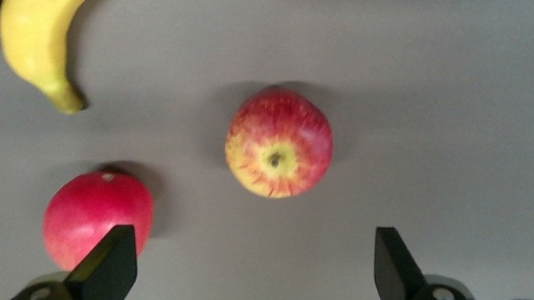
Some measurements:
Is the gripper's alignment error with respect to the apple seen at (280, 142) at most 1.1 cm? True or false? -> False
The apple seen at (280, 142) stays put; if you carried the plain red fruit seen at (98, 216) there, would you move it right or left across the image? -> Right
With the plain red fruit seen at (98, 216) as the fixed target, is the apple seen at (280, 142) moved down or up in the image? -> Down
